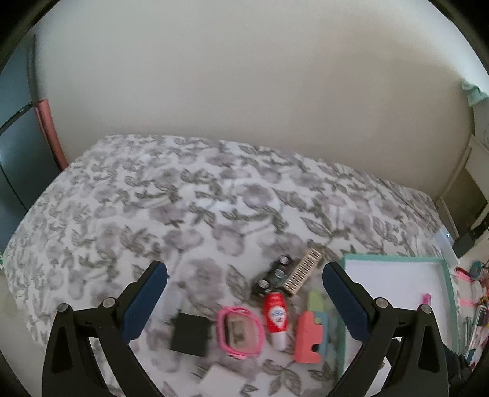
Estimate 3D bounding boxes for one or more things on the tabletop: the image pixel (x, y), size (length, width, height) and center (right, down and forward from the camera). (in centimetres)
pink hair tie: [255, 335], [5.7, 4.9, 4.5], [-0.5, 15.2, 16.9] cm
red glue bottle: [274, 310], [7.5, 2.6, 1.8], [3.8, 15.1, 19.1] cm
black toy car: [280, 269], [6.7, 2.7, 3.2], [3.8, 10.5, 22.7] cm

